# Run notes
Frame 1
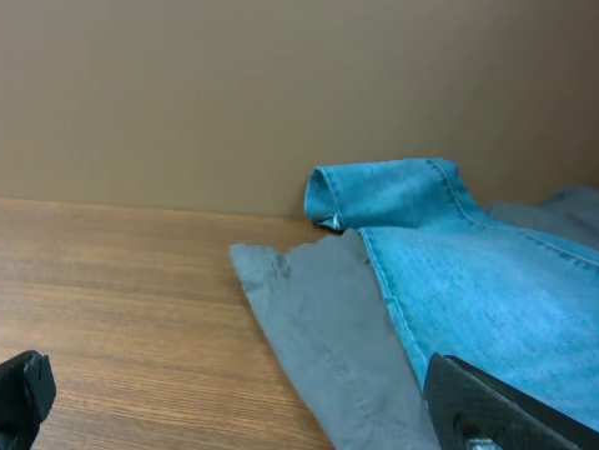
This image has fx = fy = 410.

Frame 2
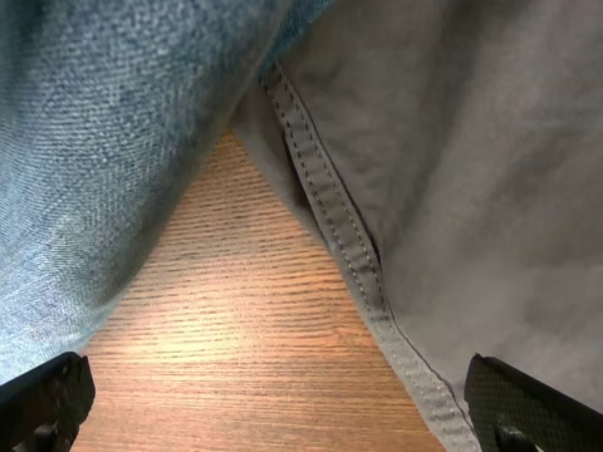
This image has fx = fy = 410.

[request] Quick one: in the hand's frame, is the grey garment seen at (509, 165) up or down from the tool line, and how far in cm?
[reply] Around 4.2cm up, I think.
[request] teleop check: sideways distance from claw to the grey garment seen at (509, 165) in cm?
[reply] 5.8cm right to line up with the grey garment seen at (509, 165).
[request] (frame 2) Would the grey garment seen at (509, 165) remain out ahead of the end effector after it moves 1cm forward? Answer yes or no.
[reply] yes
